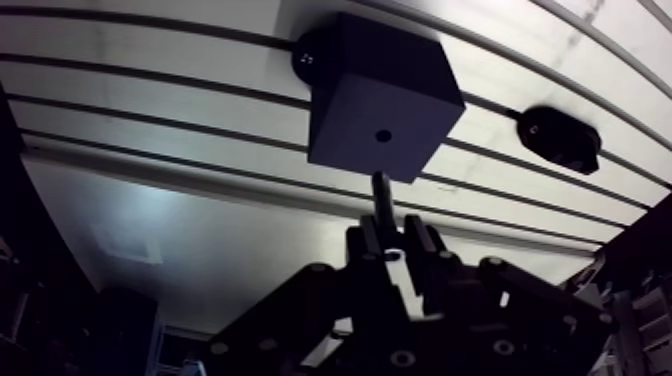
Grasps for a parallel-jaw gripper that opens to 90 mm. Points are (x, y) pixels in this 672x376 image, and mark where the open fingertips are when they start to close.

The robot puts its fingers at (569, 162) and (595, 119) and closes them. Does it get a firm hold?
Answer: Yes

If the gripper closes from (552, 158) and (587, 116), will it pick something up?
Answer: Yes

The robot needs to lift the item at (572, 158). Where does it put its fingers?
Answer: [[530, 160], [572, 108]]

